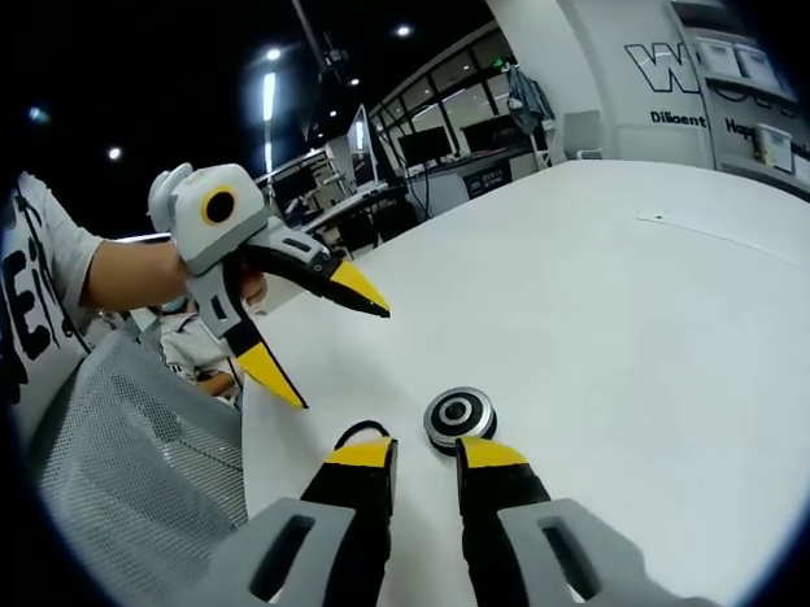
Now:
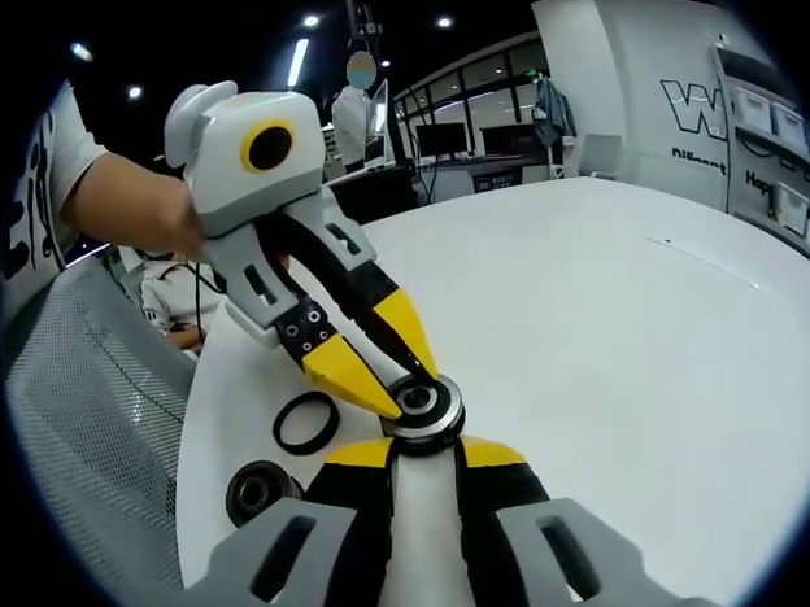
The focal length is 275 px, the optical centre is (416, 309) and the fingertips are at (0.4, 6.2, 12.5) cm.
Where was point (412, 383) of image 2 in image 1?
[449, 398]
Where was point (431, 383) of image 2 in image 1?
[465, 396]
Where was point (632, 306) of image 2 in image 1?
[631, 293]
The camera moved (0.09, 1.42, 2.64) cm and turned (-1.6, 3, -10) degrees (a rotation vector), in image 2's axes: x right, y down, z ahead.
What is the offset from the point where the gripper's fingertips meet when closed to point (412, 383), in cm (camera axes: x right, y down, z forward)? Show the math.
Same point in image 1: (449, 398)
Lens distortion: small
Corrected for the turn = (449, 398) rotated by (1.6, -3, 10) degrees = (419, 392)
Parallax in y = 392 − 383 = 9 px, too small to triangulate
Depth ≈ 13.6 cm
Right of the camera = (x − centre x) × depth ÷ focal length = (412 − 416) × 13.6 ÷ 275 = -0.2 cm
Down from the camera = (y − centre y) × depth ÷ focal length = (383 − 309) × 13.6 ÷ 275 = 3.7 cm
Offset = (right, down, depth) − fingertips = (-0.2, 3.7, 13.6) − (0.4, 6.2, 12.5) = (-0.6, -2.5, 1.1) cm
Between the fingers? no
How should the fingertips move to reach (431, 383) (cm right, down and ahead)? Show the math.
Same point in image 1: (465, 396)
Lens distortion: too large to triangulate
Depth ≈ 13.2 cm
Right of the camera = (x − centre x) × depth ÷ focal length = (431 − 416) × 13.2 ÷ 275 = 0.7 cm
Down from the camera = (y − centre y) × depth ÷ focal length = (383 − 309) × 13.2 ÷ 275 = 3.6 cm
Offset = (right, down, depth) − fingertips = (0.7, 3.6, 13.2) − (0.4, 6.2, 12.5) = (0.3, -2.6, 0.7) cm
Between the fingers? no
